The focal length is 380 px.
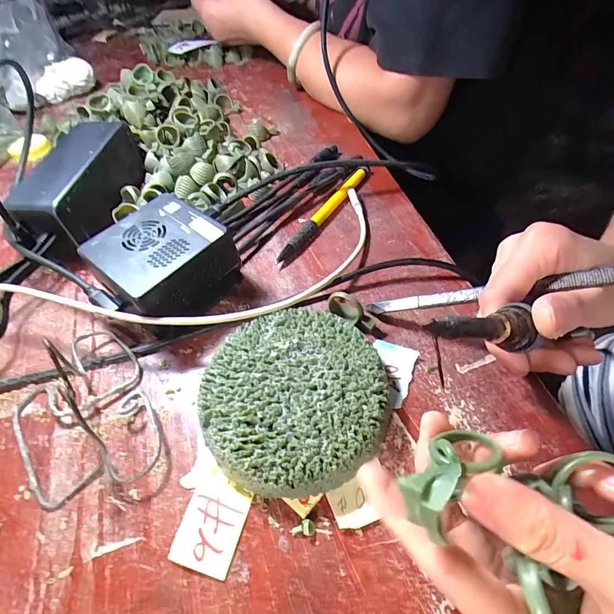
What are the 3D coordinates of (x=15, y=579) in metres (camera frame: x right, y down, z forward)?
(-0.140, 0.130, 0.183)

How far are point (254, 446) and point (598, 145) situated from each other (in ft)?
5.57

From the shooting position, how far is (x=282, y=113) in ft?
1.45

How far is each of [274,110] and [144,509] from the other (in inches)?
16.56

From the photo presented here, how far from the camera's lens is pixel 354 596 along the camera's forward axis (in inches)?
6.59

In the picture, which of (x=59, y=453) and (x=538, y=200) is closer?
(x=59, y=453)

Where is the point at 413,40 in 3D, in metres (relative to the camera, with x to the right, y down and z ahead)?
(0.096, -0.241, 0.345)

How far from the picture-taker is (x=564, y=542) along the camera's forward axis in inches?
4.53

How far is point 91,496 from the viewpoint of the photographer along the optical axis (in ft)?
0.67

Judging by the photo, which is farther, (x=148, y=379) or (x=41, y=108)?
(x=41, y=108)

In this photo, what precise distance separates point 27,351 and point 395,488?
0.855 feet

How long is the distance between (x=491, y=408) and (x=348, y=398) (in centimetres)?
8.3

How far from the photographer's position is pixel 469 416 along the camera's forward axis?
211 millimetres

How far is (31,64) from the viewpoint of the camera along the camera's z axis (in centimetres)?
48.1

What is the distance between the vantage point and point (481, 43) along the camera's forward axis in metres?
0.33

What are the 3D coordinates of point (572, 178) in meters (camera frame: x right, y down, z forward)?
(0.927, -0.447, 1.333)

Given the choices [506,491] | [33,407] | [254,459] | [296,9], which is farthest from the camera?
[296,9]

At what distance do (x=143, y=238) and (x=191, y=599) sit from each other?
203mm

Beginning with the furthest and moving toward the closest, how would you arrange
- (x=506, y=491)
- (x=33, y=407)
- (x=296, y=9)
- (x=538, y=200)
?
1. (x=538, y=200)
2. (x=296, y=9)
3. (x=33, y=407)
4. (x=506, y=491)

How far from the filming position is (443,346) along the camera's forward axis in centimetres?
24.0

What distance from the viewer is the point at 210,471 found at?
0.20 meters

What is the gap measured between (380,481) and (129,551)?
0.13 meters

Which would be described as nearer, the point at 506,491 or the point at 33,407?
the point at 506,491
